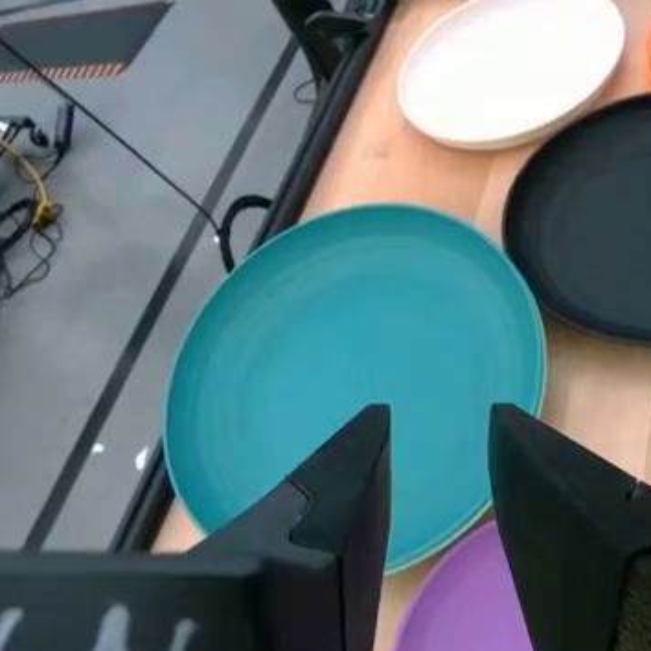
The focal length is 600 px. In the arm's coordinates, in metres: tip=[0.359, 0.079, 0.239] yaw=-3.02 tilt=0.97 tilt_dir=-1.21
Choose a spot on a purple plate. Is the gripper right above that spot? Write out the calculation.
Purple plate: pixel (464, 607)
Where the gripper would land: (567, 619)
Gap right in the picture ≈ -0.051 m
Gap up in the picture ≈ 0.008 m
Picture right, in the arm's axes = (cos(yaw), sin(yaw)) = (cos(-3.02), sin(-3.02)) = (-0.993, -0.121)
Picture up, in the arm's axes = (-sin(yaw), cos(yaw)) = (0.121, -0.993)
Move = gap right × picture right + gap up × picture up = -0.051 × (-0.993, -0.121) + 0.008 × (0.121, -0.993) = (0.052, -0.002) m
Target = tip + move = (0.359, 0.079) + (0.052, -0.002) = (0.411, 0.077) m
Length of the move = √(0.052² + (-0.002)²) = 0.052 m
Lined up (within 0.02 m)? 0.052 ≥ 0.02, so no
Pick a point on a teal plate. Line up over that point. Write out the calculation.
Teal plate: pixel (344, 368)
Where the gripper would land: (567, 619)
Gap right in the picture ≈ -0.119 m
Gap up in the picture ≈ 0.161 m
Picture right, in the arm's axes = (cos(yaw), sin(yaw)) = (cos(-3.02), sin(-3.02)) = (-0.993, -0.121)
Picture up, in the arm's axes = (-sin(yaw), cos(yaw)) = (0.121, -0.993)
Move = gap right × picture right + gap up × picture up = -0.119 × (-0.993, -0.121) + 0.161 × (0.121, -0.993) = (0.138, -0.145) m
Target = tip + move = (0.359, 0.079) + (0.138, -0.145) = (0.497, -0.066) m
Length of the move = √(0.138² + (-0.145)²) = 0.200 m
Lined up already (within 0.02 m)? 0.200 ≥ 0.02, so no
